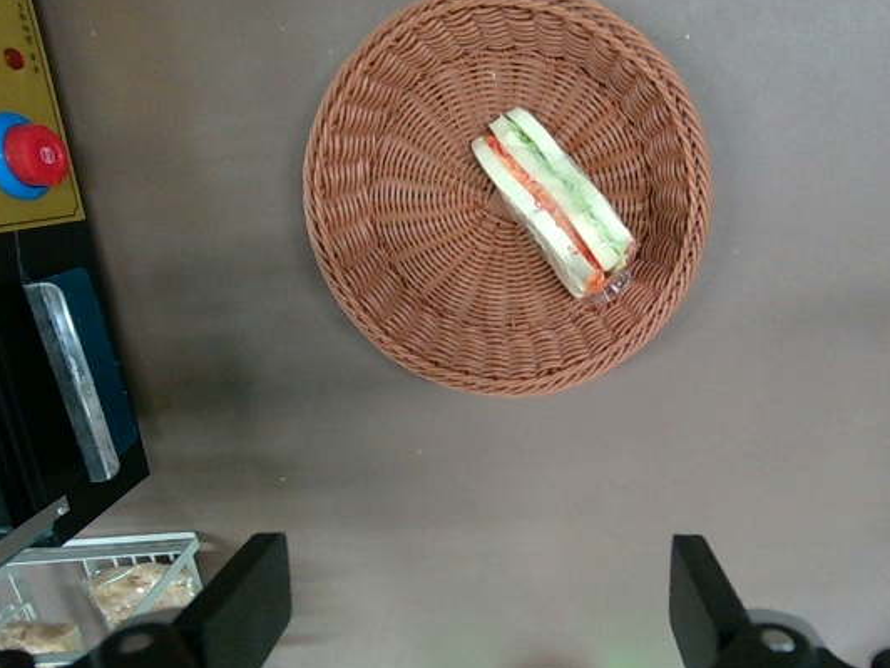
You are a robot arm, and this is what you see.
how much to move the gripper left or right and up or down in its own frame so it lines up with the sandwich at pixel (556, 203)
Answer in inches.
To line the gripper up with the sandwich at pixel (556, 203) in its own frame, it should move 1.1 in right and 3.7 in up.
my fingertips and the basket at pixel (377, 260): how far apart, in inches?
Measured from the fingertips, the basket at pixel (377, 260) is 15.6 in away.
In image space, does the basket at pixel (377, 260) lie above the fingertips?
Yes.
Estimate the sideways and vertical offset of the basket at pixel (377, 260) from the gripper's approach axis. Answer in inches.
Aligning the claw with the basket at pixel (377, 260) in the gripper frame takes 4.4 in left and 2.1 in up.
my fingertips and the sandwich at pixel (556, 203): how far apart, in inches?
Measured from the fingertips, the sandwich at pixel (556, 203) is 12.0 in away.
